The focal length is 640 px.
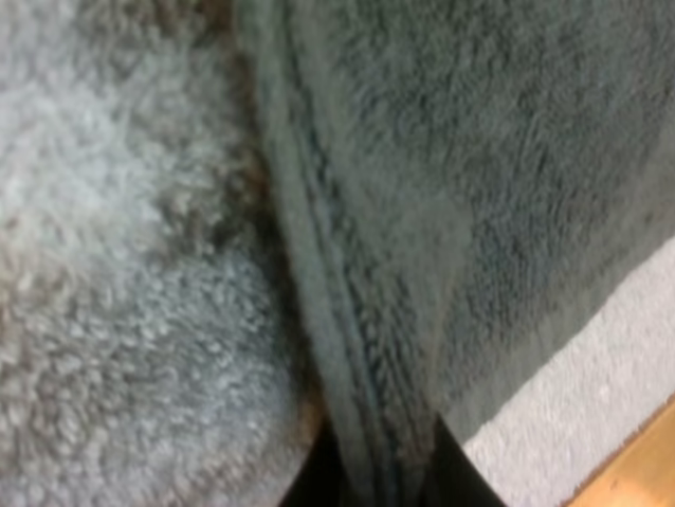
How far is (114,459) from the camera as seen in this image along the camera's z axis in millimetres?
89

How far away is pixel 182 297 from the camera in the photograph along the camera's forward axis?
0.086m

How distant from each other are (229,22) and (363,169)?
0.095 ft

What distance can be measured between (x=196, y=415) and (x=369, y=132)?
49 mm

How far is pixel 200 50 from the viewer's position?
0.072 meters

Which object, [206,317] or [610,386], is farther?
[610,386]

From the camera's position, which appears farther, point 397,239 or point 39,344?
point 397,239

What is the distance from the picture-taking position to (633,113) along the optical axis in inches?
5.47

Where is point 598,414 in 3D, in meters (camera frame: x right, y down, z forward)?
(0.086, 0.053, 0.211)

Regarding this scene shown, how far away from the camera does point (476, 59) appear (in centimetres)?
10.0

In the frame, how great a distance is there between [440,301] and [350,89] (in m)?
0.048

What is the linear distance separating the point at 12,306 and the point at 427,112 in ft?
0.205

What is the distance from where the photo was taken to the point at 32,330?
73 millimetres

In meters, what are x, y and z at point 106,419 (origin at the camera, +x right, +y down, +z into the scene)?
(-0.030, 0.022, 0.086)

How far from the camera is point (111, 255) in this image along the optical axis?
0.077 meters

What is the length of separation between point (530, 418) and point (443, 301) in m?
0.070

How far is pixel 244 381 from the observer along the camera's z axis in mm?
97

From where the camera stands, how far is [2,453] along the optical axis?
76 mm

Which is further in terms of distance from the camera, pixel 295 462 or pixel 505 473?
pixel 505 473

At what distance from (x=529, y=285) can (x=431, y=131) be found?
0.179 ft

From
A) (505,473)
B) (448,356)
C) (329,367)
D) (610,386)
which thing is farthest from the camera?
(610,386)

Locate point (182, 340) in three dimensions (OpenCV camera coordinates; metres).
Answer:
(-0.021, 0.012, 0.089)

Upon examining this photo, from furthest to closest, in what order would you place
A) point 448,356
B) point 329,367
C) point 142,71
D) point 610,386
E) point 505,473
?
1. point 610,386
2. point 505,473
3. point 448,356
4. point 329,367
5. point 142,71
